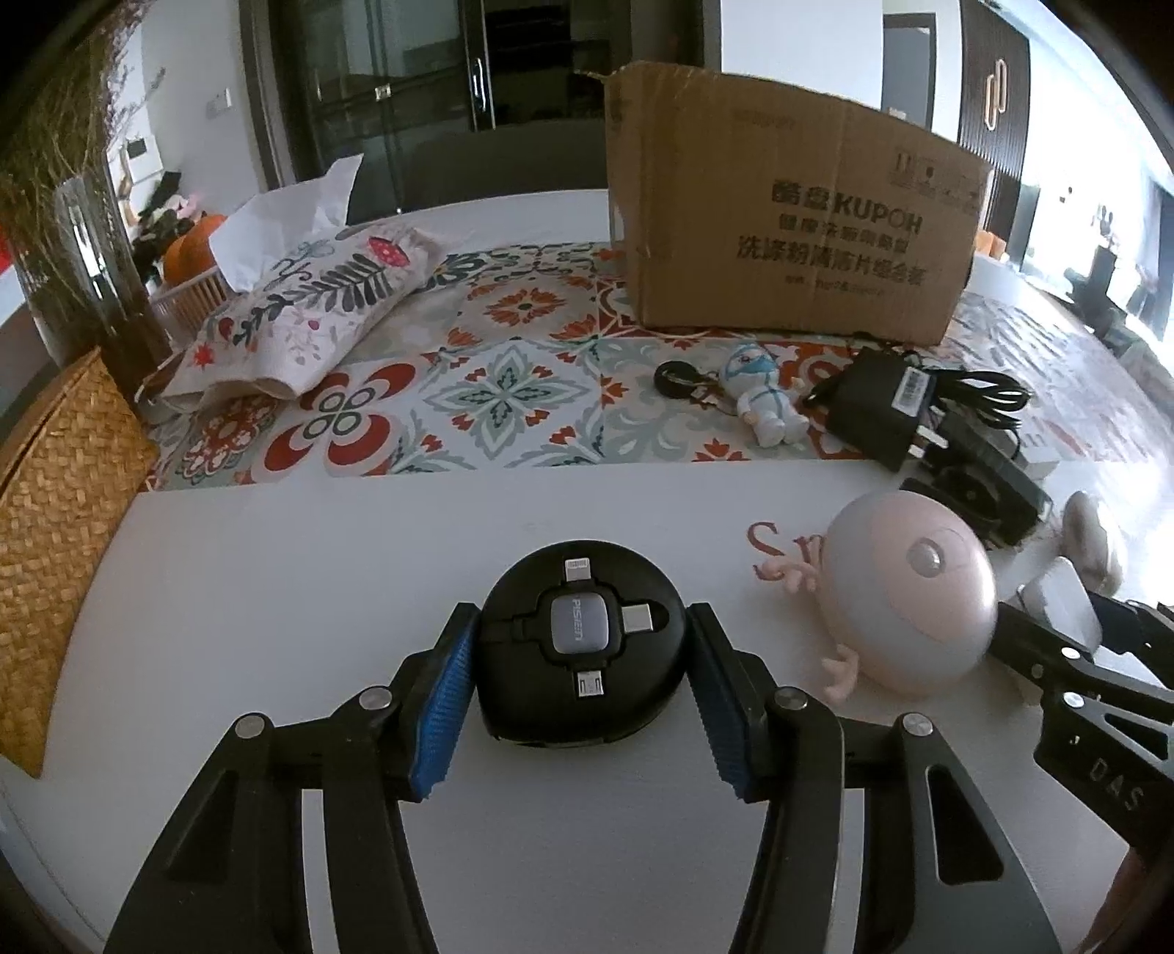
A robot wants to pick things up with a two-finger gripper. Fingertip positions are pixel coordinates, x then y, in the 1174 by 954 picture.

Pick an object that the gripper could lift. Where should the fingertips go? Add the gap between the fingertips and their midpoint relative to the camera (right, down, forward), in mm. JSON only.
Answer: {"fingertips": [[711, 418], [794, 399]], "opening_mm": 47, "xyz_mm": [77, -40, 187]}

